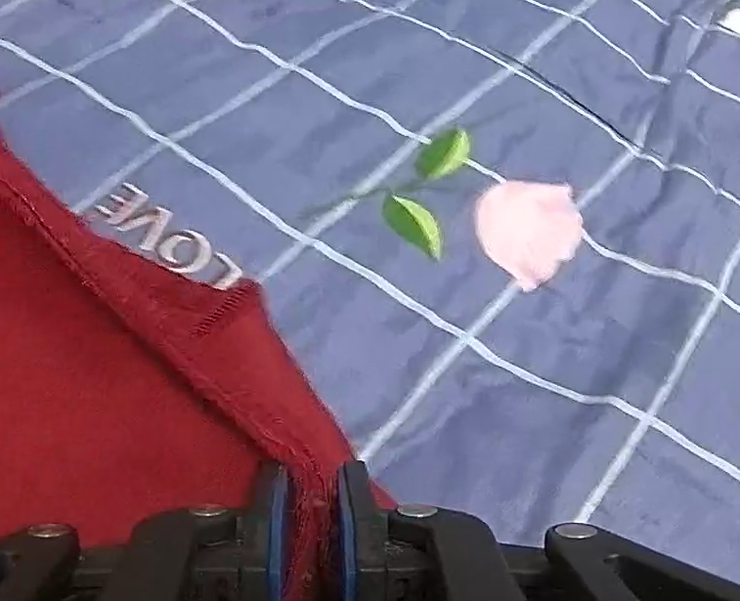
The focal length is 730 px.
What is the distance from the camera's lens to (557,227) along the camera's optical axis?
0.899ft

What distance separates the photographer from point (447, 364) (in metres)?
0.237

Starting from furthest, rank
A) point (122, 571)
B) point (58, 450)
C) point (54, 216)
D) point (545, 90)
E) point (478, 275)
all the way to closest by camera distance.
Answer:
point (545, 90) > point (478, 275) > point (54, 216) > point (58, 450) > point (122, 571)

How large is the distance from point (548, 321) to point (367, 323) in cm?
6.3

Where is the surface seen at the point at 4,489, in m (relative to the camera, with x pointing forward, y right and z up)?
(0.179, -0.100, -0.053)

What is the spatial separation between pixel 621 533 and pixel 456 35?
0.795 feet

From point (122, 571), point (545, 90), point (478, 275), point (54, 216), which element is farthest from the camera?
point (545, 90)

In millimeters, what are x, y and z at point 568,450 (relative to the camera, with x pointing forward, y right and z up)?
(211, 60, -45)

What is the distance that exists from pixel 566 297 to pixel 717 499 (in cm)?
9.0

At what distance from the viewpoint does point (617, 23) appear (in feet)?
1.203

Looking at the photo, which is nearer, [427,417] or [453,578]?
[453,578]

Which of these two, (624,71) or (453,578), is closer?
(453,578)

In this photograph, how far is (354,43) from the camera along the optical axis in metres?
0.323

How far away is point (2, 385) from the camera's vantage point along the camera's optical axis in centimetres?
19.9

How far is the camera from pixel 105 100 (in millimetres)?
281

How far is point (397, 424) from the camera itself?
22.3 centimetres

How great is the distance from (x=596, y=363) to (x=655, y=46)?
216 mm

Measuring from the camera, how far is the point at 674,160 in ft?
0.990

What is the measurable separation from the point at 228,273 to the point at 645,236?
16.0 cm

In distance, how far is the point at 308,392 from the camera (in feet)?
0.715

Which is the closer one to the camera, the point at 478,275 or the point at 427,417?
the point at 427,417

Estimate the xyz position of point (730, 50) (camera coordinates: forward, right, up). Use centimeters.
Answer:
(35.7, 20.4, 13.9)

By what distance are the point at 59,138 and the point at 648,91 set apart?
27.2 cm
